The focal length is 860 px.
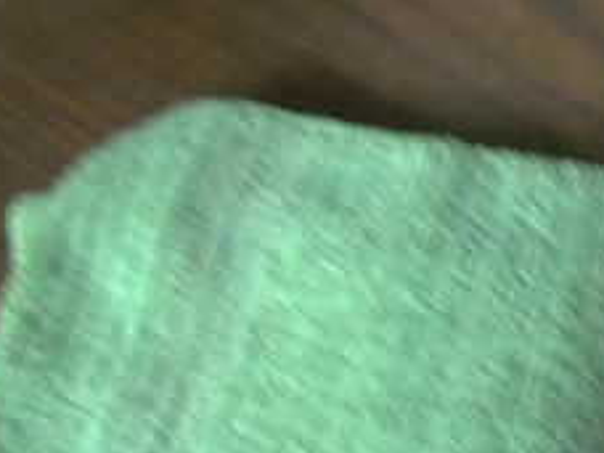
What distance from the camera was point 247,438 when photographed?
0.647 feet

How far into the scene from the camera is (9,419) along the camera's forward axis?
8.38 inches

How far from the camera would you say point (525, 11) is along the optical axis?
0.755 ft

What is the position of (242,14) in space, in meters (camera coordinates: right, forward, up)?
(-0.017, 0.259, 0.064)

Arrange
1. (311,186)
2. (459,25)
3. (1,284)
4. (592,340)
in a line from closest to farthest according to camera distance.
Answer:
(592,340) < (311,186) < (459,25) < (1,284)

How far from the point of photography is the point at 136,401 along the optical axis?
0.207m

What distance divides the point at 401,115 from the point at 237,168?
55 mm

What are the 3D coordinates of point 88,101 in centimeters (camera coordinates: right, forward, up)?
(-6.5, 27.3, 3.9)

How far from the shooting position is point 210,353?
0.204 meters

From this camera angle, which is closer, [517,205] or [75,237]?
[517,205]

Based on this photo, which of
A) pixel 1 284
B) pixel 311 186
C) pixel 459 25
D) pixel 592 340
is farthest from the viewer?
pixel 1 284

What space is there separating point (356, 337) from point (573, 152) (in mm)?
78

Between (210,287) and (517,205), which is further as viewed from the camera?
(210,287)

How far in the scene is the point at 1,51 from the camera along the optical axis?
0.942 ft

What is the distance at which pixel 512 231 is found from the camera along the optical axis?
0.185 m

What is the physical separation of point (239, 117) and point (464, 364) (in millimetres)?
81

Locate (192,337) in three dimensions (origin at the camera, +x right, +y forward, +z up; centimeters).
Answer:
(-2.5, 20.6, -2.6)

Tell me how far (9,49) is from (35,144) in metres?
0.035

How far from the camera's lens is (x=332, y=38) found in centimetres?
24.8

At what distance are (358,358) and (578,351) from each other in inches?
1.89

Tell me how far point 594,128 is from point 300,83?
84 millimetres

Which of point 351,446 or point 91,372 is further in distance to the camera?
point 91,372

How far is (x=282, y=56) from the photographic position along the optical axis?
0.253 metres
